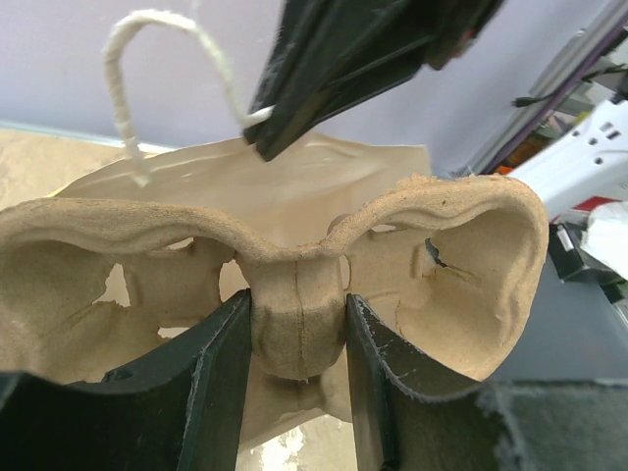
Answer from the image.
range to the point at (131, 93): 0.53 meters
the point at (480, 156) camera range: 0.74 meters
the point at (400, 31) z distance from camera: 0.14 meters
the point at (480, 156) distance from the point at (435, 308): 0.64 meters
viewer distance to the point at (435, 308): 0.19 meters
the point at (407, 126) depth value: 0.66 meters
